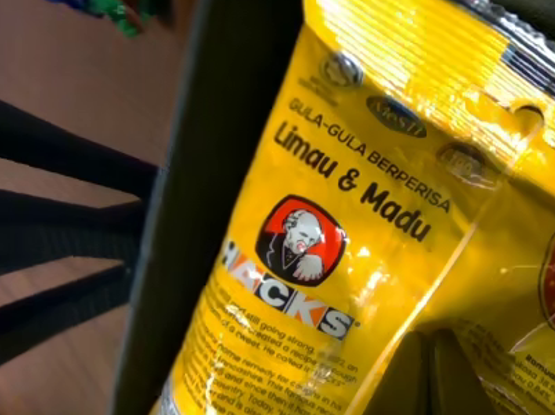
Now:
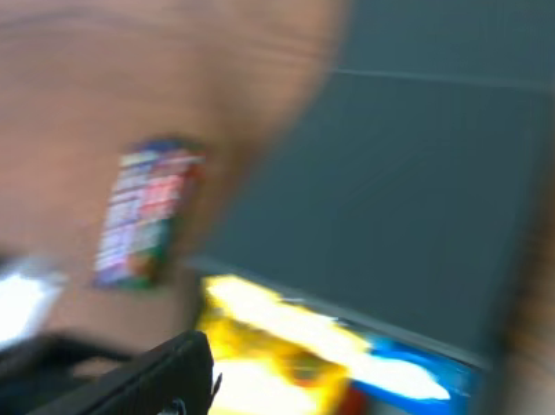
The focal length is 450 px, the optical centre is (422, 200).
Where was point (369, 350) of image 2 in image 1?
out of view
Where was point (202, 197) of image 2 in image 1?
out of view
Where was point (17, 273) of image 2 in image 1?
out of view
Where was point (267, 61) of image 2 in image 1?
out of view
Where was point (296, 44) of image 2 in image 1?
out of view
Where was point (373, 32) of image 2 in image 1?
out of view
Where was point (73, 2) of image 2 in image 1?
out of view
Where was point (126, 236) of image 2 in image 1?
out of view
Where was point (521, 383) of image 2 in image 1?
out of view
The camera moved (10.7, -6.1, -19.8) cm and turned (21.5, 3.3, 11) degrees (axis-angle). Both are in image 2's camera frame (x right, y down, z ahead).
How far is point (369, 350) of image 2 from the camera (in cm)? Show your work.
In image 1: out of view, so can't triangulate
Depth by eye ≈ 26.3 cm
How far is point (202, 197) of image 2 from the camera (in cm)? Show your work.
In image 1: out of view, so can't triangulate
Depth by eye ≈ 40.1 cm
